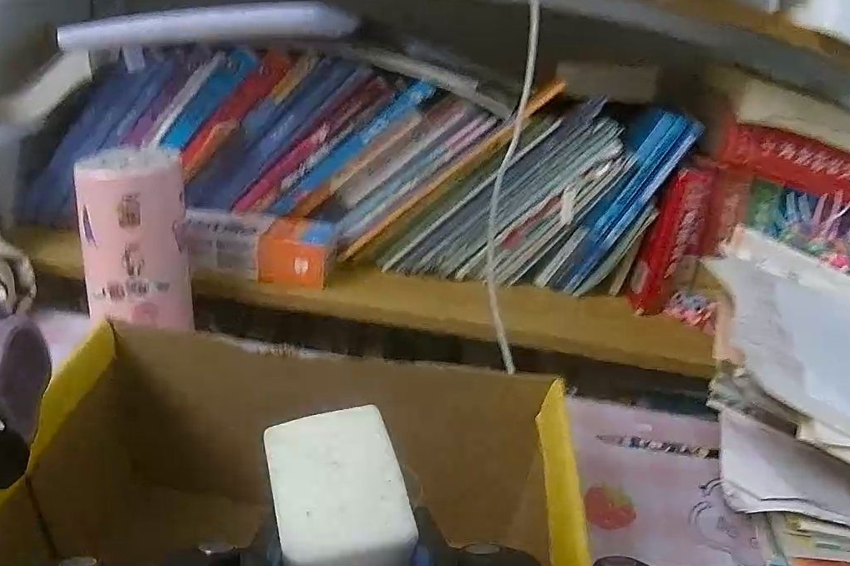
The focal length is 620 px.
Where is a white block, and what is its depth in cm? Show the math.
Location: (341, 520)
Edges: (279, 539), (414, 516)
Span in pixels = √((414 − 279)² + (539 − 516)²) = 137 px
Real span ≈ 2.6 cm
Distance = focal length × real span / span in pixels = 620 × 2.6 / 137 = 11.8 cm
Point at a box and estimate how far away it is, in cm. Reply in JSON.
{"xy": [554, 478], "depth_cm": 25.2}
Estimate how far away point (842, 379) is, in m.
0.299
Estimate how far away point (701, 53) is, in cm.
47.8
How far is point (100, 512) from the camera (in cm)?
33.0
